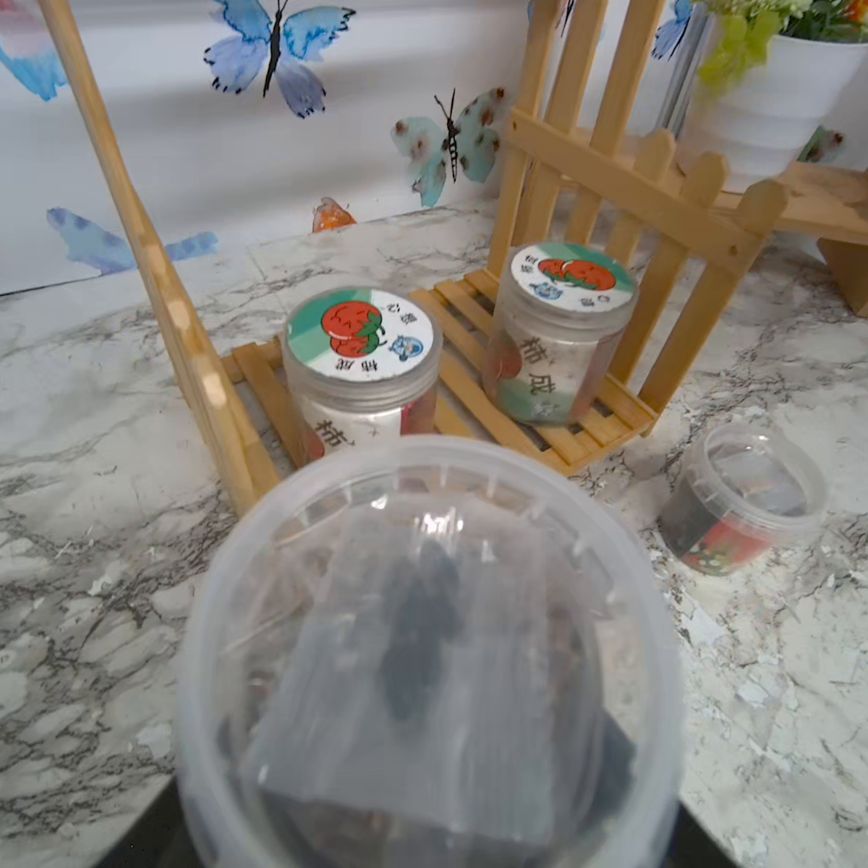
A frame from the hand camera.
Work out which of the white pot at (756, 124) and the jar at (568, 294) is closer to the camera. Pretty sure it's the jar.
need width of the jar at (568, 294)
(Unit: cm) Close to 7.6 centimetres.
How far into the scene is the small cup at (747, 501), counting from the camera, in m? 0.255 metres or so.
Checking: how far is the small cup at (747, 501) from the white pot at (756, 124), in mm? Around 352 millimetres.
